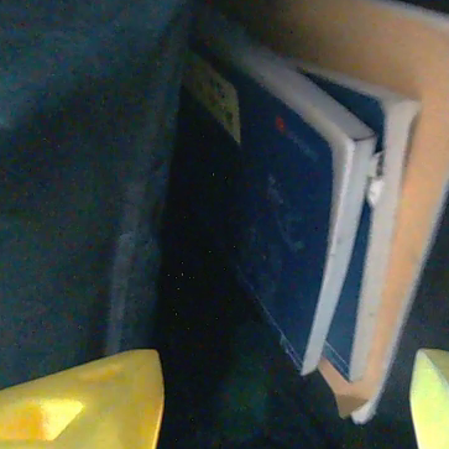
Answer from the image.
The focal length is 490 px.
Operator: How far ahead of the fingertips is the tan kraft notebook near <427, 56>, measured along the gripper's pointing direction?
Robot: 10 cm
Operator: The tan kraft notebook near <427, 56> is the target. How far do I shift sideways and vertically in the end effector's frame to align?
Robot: 5 cm to the right, then 4 cm up
